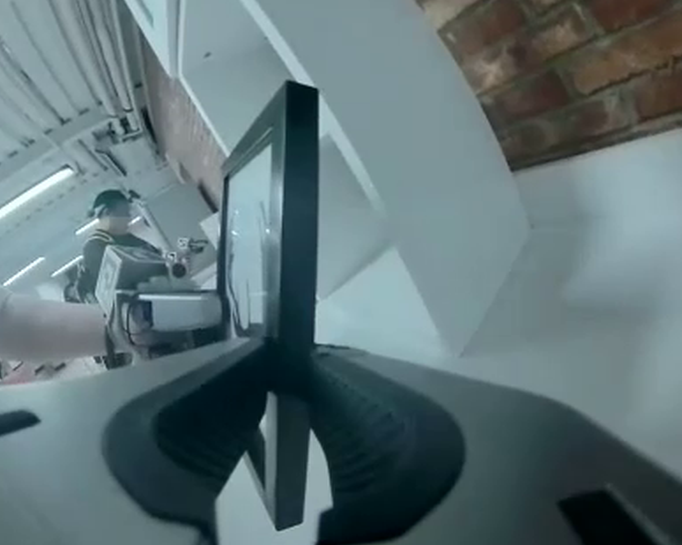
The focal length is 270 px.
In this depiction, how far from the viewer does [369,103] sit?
0.200 metres

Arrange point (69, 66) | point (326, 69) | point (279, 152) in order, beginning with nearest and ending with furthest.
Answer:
point (279, 152) < point (326, 69) < point (69, 66)

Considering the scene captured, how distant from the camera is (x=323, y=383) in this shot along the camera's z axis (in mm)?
103

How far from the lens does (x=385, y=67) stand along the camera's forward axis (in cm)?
20.6

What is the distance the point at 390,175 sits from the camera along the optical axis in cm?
22.0

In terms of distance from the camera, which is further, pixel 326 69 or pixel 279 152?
pixel 326 69

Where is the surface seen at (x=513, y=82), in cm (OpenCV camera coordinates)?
(26.9, -25.4, 30.2)

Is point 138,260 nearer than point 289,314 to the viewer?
No

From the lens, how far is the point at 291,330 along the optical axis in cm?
10.8

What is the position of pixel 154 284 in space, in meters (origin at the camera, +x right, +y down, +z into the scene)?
(-0.190, 0.022, 0.237)

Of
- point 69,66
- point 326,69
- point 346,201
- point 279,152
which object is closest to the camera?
point 279,152

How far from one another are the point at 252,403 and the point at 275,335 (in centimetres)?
2.9

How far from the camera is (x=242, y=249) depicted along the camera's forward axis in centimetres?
14.7

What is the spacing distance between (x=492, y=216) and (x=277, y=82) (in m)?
0.425

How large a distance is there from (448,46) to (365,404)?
1.586ft

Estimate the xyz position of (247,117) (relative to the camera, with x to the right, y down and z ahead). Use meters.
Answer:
(-0.157, -0.266, 0.385)

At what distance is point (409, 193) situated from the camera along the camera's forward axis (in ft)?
0.768

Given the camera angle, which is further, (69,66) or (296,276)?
(69,66)

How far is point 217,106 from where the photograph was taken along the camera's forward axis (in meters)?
0.352

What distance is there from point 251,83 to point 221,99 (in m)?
0.069

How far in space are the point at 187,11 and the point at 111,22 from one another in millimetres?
1819

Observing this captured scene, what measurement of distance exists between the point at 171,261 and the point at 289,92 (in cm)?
25.6

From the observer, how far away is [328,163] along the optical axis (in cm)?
53.0
